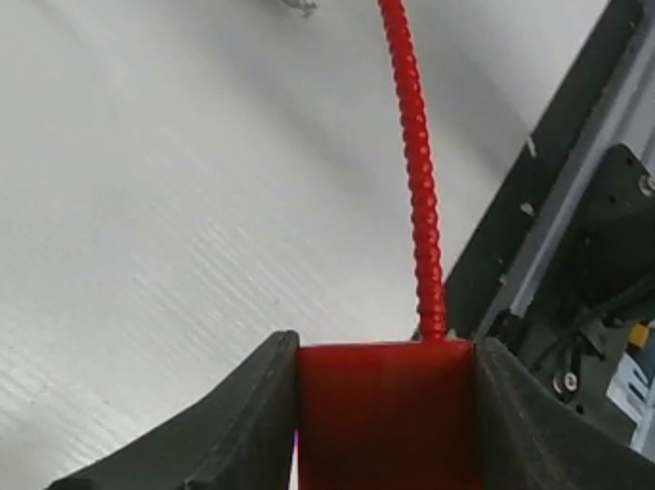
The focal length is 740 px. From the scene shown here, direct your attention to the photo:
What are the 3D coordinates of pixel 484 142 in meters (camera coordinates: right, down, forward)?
(0.094, -0.062, 0.440)

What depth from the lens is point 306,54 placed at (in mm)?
389

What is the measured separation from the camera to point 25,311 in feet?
0.953

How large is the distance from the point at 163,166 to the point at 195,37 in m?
0.069

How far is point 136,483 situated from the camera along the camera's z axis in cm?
7.7

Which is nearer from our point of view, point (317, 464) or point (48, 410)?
point (317, 464)

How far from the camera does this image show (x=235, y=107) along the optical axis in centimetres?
35.9

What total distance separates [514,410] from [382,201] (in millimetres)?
295

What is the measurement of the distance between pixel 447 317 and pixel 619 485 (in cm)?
34.3

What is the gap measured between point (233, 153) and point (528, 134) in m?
0.205

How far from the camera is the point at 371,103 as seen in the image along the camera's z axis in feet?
1.322

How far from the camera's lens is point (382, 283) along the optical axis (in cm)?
37.8

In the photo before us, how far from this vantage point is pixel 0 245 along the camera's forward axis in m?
0.292

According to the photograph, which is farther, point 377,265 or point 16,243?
point 377,265

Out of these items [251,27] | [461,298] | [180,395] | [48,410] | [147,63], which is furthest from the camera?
[461,298]

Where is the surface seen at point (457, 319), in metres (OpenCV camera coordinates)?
(0.074, 0.042, 0.417)

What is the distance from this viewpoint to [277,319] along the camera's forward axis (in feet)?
1.124

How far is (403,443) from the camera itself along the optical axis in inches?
5.21

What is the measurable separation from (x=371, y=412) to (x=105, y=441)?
189 mm

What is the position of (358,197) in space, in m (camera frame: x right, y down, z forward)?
(0.016, -0.024, 0.383)

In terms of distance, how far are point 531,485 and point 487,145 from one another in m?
0.382

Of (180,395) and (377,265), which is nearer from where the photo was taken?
(180,395)

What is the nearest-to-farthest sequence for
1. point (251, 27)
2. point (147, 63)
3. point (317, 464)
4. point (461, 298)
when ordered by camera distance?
point (317, 464), point (147, 63), point (251, 27), point (461, 298)
